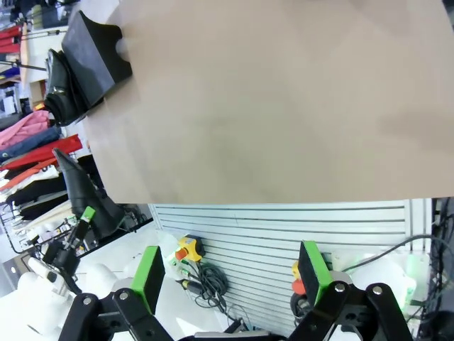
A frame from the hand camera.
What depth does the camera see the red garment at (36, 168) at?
1552 millimetres.
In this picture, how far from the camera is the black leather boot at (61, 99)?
I'd say 678 millimetres.
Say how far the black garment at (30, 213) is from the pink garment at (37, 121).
~739 millimetres
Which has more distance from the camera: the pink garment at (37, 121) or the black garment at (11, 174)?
The pink garment sits farther back.
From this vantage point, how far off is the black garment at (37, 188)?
It's 1566 millimetres away.
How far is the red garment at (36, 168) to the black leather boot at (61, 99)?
Best guess: 1263 millimetres.
